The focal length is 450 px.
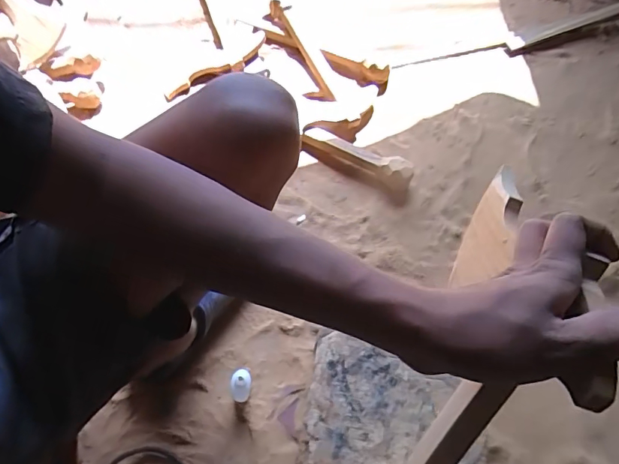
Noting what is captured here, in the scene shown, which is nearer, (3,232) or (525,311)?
(525,311)

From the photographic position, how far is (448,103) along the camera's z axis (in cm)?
96.6

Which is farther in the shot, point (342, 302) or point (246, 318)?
point (246, 318)

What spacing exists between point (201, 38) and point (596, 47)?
855 mm

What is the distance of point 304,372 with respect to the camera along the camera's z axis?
2.302 ft

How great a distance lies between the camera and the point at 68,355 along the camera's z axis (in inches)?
15.73

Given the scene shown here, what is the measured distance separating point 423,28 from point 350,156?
0.413m

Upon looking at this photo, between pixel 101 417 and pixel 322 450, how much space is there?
1.180ft

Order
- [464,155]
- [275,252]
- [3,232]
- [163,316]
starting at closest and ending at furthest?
[275,252] → [3,232] → [163,316] → [464,155]

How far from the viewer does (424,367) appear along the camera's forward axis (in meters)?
0.285

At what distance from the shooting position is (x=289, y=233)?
11.10 inches

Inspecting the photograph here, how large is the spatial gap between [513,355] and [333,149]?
66.9 centimetres

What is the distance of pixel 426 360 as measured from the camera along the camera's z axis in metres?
0.273

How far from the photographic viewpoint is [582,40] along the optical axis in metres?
1.024

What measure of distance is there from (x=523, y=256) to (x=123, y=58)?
102.7cm

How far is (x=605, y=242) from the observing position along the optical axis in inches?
11.69

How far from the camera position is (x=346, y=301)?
265 millimetres

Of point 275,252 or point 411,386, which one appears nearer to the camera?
point 275,252

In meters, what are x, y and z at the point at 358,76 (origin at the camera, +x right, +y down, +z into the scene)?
(0.101, -0.323, 0.956)

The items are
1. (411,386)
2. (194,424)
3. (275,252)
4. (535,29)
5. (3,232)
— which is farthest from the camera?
(535,29)

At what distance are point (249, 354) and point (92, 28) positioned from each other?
84.4cm

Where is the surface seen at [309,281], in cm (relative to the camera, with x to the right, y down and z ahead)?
(-0.1, 3.0, 27.0)

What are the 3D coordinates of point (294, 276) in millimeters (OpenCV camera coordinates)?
(-9, 27, 271)
